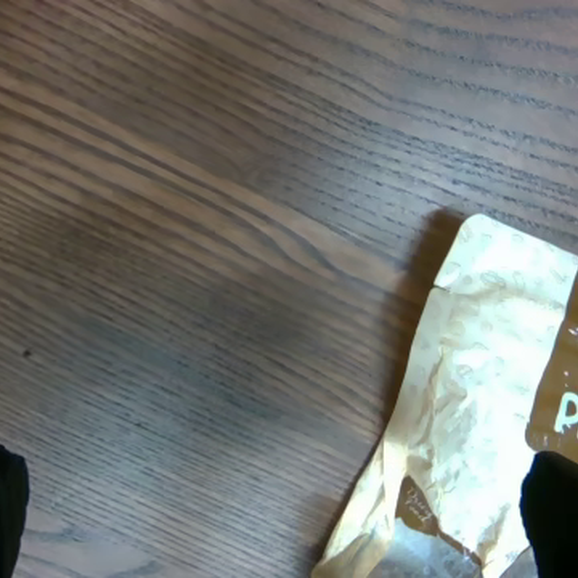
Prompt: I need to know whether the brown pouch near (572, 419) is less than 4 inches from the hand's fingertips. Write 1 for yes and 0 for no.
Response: 0

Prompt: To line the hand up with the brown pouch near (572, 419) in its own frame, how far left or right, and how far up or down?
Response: right: 4.0 inches and down: 1.7 inches

